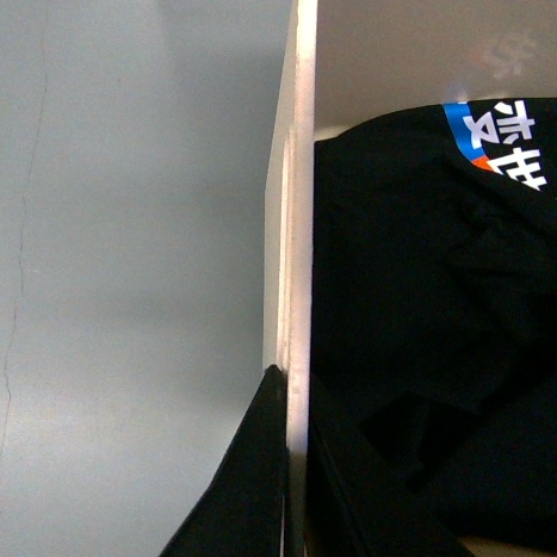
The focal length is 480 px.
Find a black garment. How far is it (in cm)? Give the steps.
Position in the image: (466, 309)
Edges: (465, 104), (465, 532)
Span in pixels = 532 − 104 = 428 px
Actual span ≈ 24.6 cm
Distance = focal length × actual span / span in pixels = 480 × 24.6 / 428 = 27.6 cm
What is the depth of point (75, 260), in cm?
35.1
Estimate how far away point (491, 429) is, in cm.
26.6
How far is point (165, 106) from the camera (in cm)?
37.0
